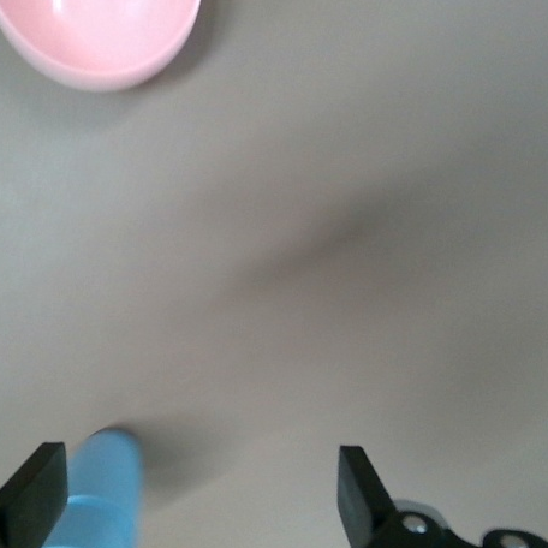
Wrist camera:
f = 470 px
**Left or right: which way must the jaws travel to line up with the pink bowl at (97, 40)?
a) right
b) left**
b

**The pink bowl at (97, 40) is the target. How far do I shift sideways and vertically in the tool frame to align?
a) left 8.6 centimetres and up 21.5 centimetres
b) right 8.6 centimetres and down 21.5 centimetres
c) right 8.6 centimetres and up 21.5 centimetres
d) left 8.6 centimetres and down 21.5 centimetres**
a

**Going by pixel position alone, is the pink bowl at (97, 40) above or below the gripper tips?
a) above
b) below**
a

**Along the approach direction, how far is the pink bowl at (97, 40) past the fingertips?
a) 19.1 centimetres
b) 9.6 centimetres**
a

